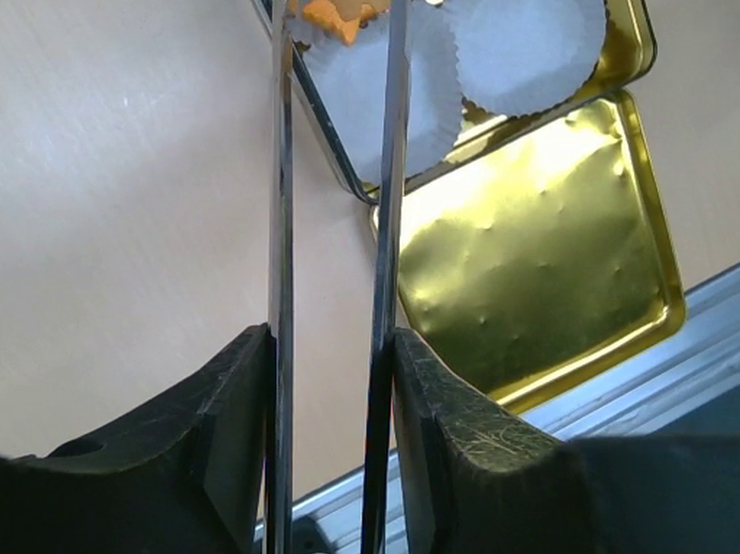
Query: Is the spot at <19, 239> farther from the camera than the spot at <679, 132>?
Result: no
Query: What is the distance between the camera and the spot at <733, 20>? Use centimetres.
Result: 35.1
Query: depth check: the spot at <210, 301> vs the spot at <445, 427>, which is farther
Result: spot at <210, 301>
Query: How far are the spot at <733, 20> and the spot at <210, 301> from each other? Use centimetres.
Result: 36.1
